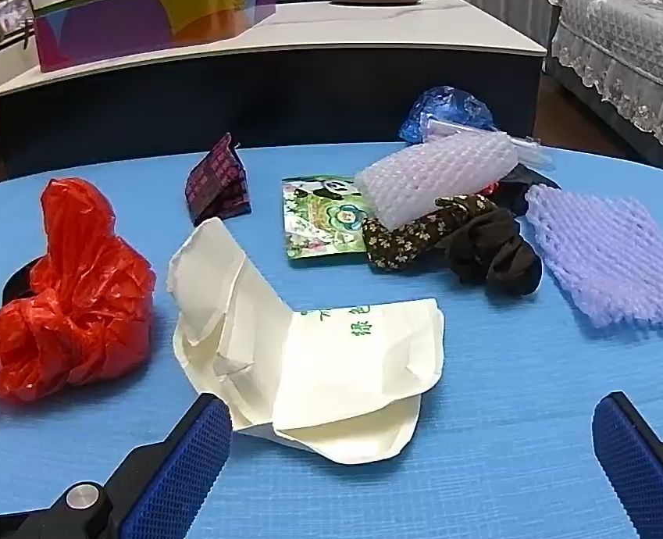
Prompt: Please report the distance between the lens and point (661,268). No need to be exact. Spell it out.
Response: ten inches

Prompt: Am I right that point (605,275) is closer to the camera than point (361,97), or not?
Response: yes

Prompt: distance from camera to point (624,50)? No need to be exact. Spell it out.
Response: thirty-nine inches

